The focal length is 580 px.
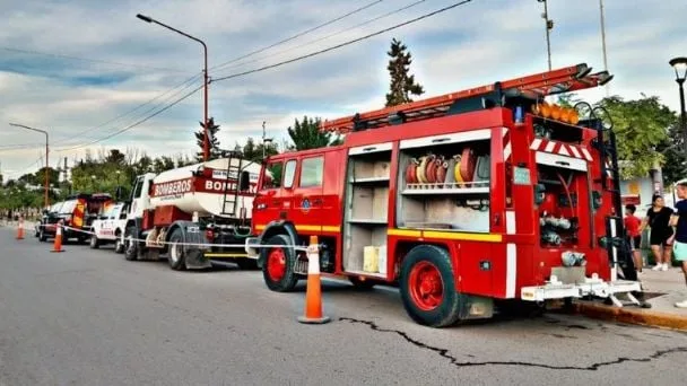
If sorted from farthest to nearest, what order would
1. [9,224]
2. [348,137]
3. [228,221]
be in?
[9,224], [228,221], [348,137]

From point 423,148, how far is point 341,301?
3028 mm

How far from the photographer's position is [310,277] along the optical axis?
24.1 feet

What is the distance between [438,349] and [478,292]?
849 mm

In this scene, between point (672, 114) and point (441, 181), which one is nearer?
point (441, 181)

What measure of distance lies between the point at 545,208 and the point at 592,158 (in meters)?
1.08

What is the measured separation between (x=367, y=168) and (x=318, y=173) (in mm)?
1049

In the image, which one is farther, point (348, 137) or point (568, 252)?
point (348, 137)

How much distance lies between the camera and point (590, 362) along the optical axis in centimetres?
548

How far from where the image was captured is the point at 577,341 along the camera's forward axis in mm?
6441

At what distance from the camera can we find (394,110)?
26.9 ft

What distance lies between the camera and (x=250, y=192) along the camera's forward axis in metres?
15.4

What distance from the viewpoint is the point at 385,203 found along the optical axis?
868 cm

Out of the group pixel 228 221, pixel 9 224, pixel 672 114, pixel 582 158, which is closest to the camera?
pixel 582 158

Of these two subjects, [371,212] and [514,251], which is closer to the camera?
[514,251]

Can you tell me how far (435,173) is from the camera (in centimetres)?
736

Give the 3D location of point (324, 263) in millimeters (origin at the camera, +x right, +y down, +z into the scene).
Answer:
(-291, 1104, 9047)

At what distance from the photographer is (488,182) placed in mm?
6641

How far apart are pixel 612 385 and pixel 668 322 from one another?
3.00 m

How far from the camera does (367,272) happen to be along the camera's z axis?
27.4 feet

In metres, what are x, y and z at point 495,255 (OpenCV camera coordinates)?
(1.64, 0.68, 6.26)

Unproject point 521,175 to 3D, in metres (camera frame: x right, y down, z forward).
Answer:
(1.98, -0.19, 6.44)

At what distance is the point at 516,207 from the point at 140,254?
45.8 ft
